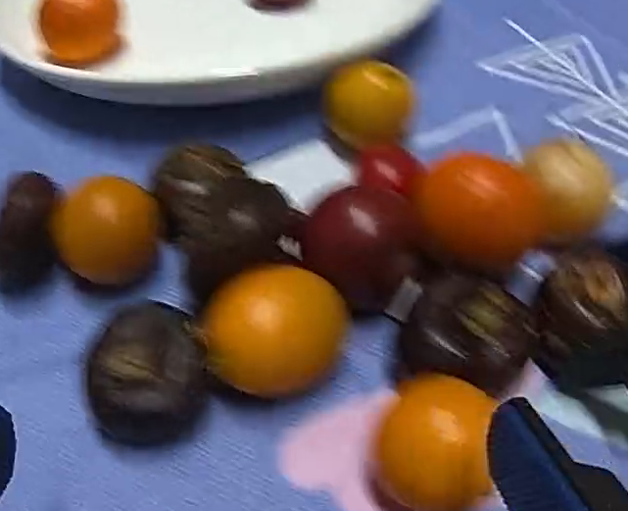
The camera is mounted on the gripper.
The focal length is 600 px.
Operator: Report the depth value at the surface at (561,424). Report lengths in centimetres. Tell me briefly.
Robot: Maybe 16.9 cm.
Operator: Of the surface at (532,436) and the surface at (404,115), which is a longer way from the camera? Tell me briefly.
Robot: The surface at (404,115) is further.
Operator: How far is the surface at (93,187) from where the picture was taken? Report lengths in centimetres. Tell me briefly.
Robot: The depth is 19.0 cm.
Operator: Estimate the real-world distance between the surface at (561,424) and the surface at (93,187). Report lengths in centimetres. Tell me briefly.
Robot: roughly 16.8 cm
Operator: Work out whether the surface at (512,410) or the surface at (171,207) is the more distant one. Tell me briefly.
Robot: My answer is the surface at (171,207).
